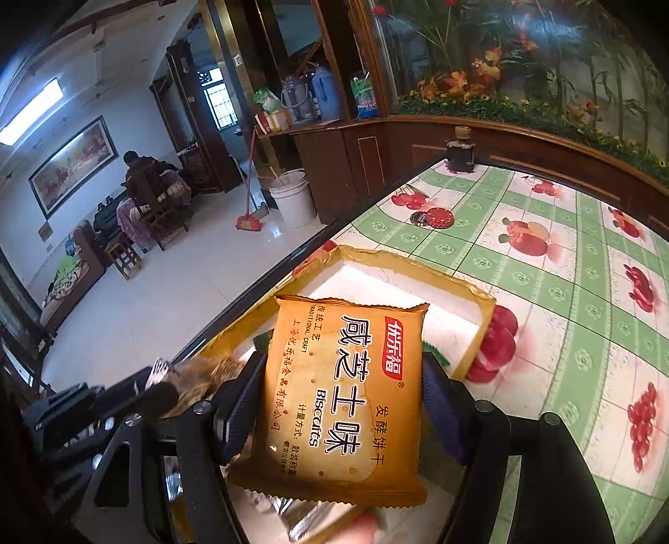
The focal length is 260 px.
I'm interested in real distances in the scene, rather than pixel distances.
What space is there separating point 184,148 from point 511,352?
4960 mm

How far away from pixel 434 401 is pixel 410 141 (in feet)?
4.482

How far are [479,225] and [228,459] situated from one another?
0.369 meters

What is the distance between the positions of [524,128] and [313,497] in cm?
127.4

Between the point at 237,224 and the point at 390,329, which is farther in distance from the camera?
the point at 237,224

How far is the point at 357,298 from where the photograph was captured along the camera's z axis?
0.891 feet

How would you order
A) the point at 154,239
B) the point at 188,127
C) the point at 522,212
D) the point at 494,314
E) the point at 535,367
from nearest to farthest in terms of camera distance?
1. the point at 535,367
2. the point at 494,314
3. the point at 522,212
4. the point at 154,239
5. the point at 188,127

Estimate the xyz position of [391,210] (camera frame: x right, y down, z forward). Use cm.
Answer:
(7.6, -11.8, 37.5)

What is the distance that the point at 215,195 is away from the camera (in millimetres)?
3338

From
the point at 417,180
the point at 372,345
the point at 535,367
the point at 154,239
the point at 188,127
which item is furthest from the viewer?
the point at 188,127

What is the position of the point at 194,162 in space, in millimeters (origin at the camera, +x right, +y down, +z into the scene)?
(-2300, -1965, 3195)

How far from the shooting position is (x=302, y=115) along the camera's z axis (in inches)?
52.59

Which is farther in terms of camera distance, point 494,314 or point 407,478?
point 494,314

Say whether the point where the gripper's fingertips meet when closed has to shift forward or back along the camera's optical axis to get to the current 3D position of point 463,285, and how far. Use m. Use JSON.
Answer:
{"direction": "forward", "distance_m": 0.066}

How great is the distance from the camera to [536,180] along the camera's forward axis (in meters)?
0.375

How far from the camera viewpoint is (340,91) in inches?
45.35

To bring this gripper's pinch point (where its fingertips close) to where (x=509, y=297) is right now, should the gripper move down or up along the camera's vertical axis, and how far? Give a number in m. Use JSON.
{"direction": "up", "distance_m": 0.027}

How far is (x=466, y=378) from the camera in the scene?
0.604 ft

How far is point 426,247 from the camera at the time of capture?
1.006 feet

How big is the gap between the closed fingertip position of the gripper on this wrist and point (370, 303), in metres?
0.139

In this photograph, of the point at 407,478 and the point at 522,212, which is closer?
the point at 407,478

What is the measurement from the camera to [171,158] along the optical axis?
3.421 meters

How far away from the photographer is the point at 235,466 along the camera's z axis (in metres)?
0.077

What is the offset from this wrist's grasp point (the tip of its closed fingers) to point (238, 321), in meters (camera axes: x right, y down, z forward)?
(-0.103, -0.004, 0.109)

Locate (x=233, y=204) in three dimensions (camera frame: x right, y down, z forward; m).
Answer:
(-1.297, -1.005, 2.780)

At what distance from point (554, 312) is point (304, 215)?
1856 millimetres

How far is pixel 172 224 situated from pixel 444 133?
3.056 m
